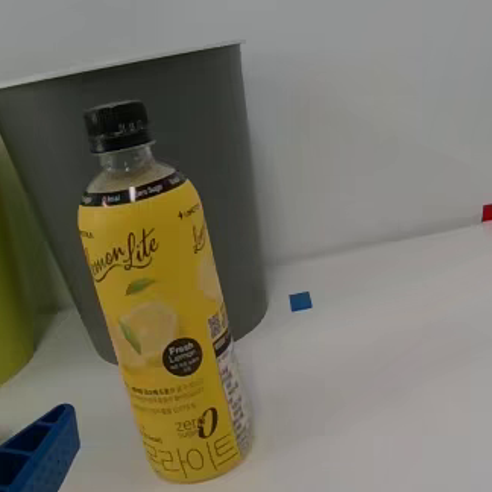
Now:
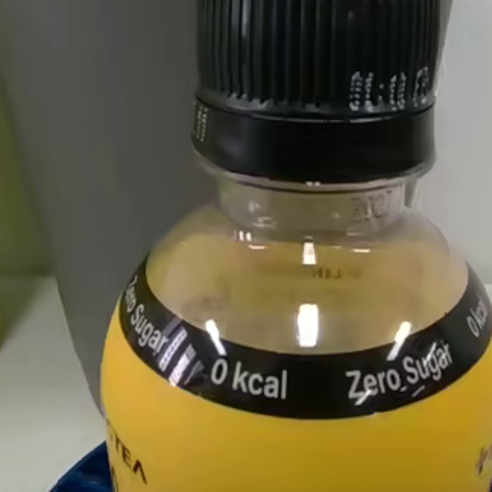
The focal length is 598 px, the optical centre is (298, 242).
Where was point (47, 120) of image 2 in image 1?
[51, 184]
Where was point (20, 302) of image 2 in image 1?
[41, 327]
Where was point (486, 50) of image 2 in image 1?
[297, 107]
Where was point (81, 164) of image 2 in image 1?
[71, 201]
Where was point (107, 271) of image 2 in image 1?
hidden
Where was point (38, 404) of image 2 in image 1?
[67, 365]
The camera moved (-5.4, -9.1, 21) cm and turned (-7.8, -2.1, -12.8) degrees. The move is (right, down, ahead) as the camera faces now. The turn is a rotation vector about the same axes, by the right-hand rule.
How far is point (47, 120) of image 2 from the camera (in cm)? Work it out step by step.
In image 1: (51, 184)
Lens distortion: small
Corrected for the turn = (51, 184) rotated by (7.8, 2.1, 12.8) degrees = (98, 50)
Disparity in y = 50 - 120 = -70 px
Pixels from centre = 50 - 242 = -192 px
Depth = (focal length * move down - pixels from centre * move ahead) / disparity = (598 * (-9.1) - (-192) * 21) / (-70) = (-5441.8 - (-4032)) / (-70) = -1409.8 / (-70) = 20.1 cm
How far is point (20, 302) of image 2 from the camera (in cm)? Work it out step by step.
In image 1: (41, 327)
Lens distortion: small
Corrected for the turn = (41, 327) rotated by (7.8, 2.1, 12.8) degrees = (64, 190)
Disparity in y = 190 - 302 = -112 px
Pixels from centre = 190 - 242 = -52 px
Depth = (focal length * move down - pixels from centre * move ahead) / disparity = (598 * (-9.1) - (-52) * 21) / (-112) = (-5441.8 - (-1092)) / (-112) = -4349.8 / (-112) = 38.8 cm
